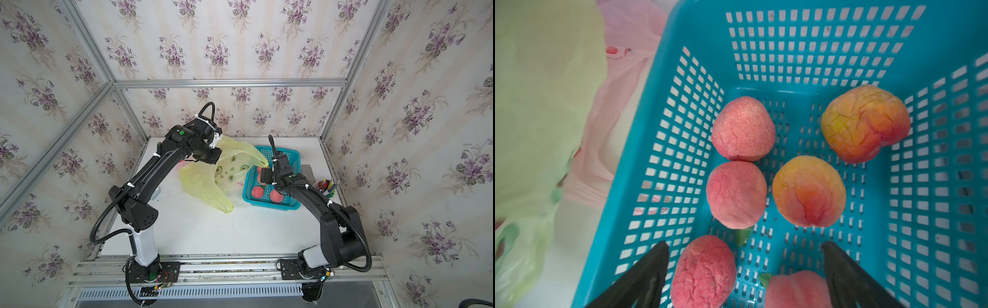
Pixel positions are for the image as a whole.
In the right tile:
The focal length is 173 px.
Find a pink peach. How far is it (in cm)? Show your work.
Position in the image: (703, 272)
Endpoints: (675, 271), (735, 271)
Span in the image = 735 - 675 = 60 px
True span: about 5.7 cm
Depth = focal length * true span / span in the image = 173 * 5.7 / 60 = 16.4 cm
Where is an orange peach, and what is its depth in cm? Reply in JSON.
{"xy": [808, 190], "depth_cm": 14.1}
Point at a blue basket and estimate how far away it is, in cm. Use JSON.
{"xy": [815, 40], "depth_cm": 17.6}
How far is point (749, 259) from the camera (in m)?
0.201
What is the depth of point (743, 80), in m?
0.240
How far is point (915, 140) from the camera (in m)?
0.160
